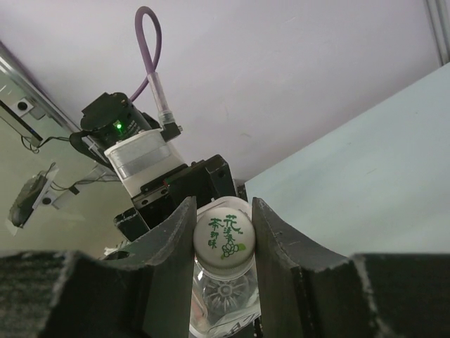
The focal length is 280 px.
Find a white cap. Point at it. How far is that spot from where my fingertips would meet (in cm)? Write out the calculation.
Where the fingertips would meet: pixel (225, 202), depth ≈ 14.9 cm
White cap: pixel (223, 232), depth ≈ 13.3 cm
Ahead = object depth − fingertip depth = 13.3 − 14.9 = -1.6 cm
Right of the fingertips ≈ -0.1 cm
Down from the fingertips ≈ 1.3 cm
Distance = √(ahead² + right² + down²) = √((-1.6)² + (-0.1)² + 1.3²) = 2.1 cm
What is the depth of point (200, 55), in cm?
76.8
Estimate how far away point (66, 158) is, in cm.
89.3
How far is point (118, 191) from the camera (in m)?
0.96
